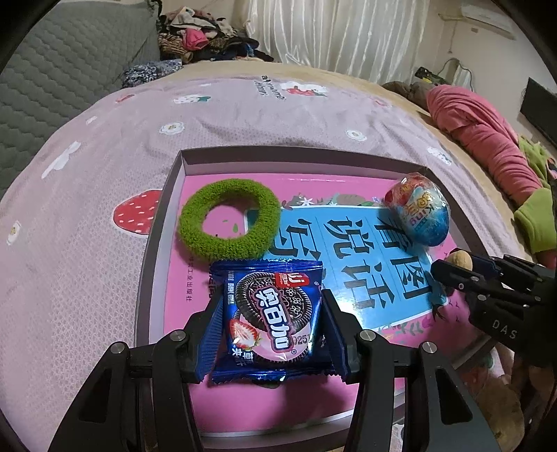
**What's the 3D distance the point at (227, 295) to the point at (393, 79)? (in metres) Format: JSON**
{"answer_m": 3.119}

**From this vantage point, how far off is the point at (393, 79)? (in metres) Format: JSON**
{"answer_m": 1.866}

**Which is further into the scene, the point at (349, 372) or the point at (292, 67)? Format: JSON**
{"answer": "point at (292, 67)"}

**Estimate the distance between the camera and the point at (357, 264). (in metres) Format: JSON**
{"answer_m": 0.156}

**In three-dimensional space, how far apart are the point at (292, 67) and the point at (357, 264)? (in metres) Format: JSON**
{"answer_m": 1.165}

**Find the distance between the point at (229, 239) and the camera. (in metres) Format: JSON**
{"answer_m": 0.136}

